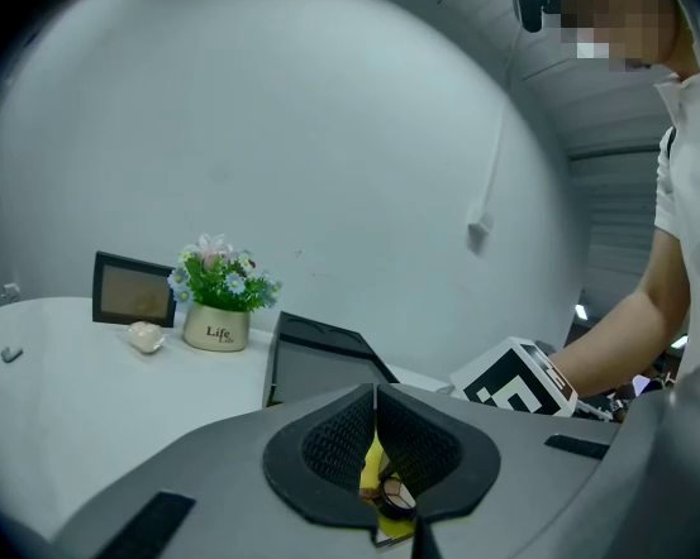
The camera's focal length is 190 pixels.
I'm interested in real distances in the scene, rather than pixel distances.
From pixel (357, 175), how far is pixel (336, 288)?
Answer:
Looks like 318 mm.
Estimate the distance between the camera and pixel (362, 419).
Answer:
I'd say 85 mm.
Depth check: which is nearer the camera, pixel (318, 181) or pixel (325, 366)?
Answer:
The closer one is pixel (325, 366).
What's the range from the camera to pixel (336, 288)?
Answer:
I'd estimate 518 mm.
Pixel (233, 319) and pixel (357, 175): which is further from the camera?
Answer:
Pixel (357, 175) is the farther one.
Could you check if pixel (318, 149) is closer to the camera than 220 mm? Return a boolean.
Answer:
false
